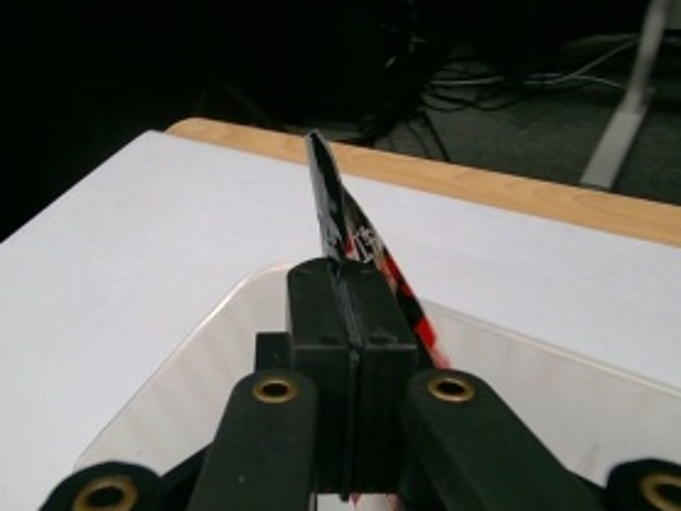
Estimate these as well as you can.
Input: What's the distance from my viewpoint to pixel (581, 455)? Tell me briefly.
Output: The depth of pixel (581, 455) is 214 mm.
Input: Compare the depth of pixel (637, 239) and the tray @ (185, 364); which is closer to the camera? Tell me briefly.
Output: Checking pixel (637, 239) against the tray @ (185, 364), the one with less depth is the tray @ (185, 364).
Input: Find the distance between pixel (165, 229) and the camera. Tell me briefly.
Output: The camera is separated from pixel (165, 229) by 410 mm.
